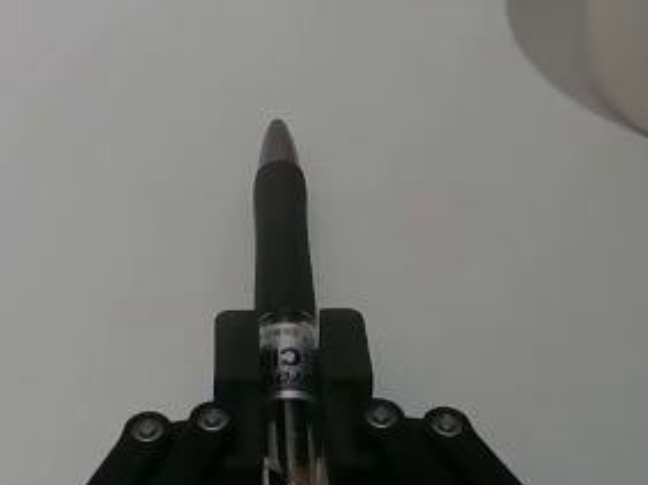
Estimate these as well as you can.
1. The point at (203, 378) from the point at (148, 1), distance (inches)?
4.7
2. Next: the point at (297, 297) or the point at (129, 472), which is closer to the camera?
point at (129, 472)
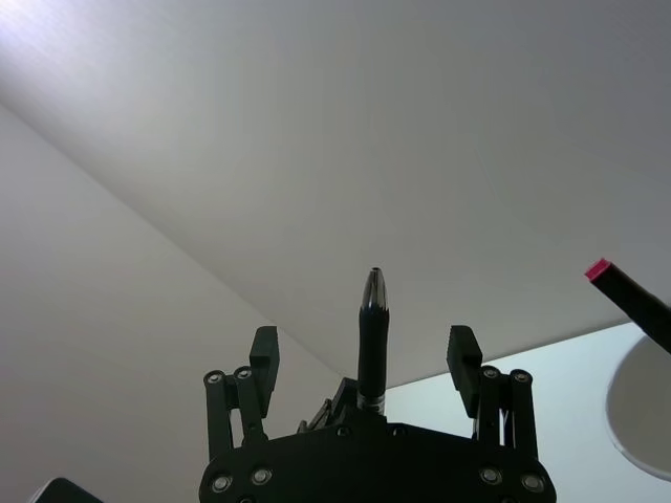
3. The point at (278, 71) from the point at (549, 89), distance (inches)?
10.0
4. Next: the point at (347, 461) or the point at (549, 89), which is closer to the camera?
point at (347, 461)
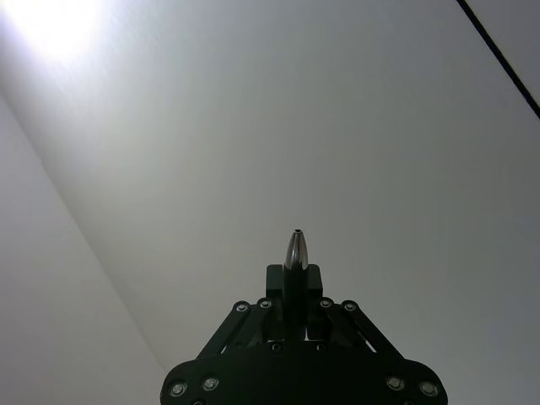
5. The point at (306, 126) from the point at (310, 322), distance (inches)?
10.9
6. Next: the point at (294, 298) or the point at (134, 191), which is closer to the camera?
point at (294, 298)
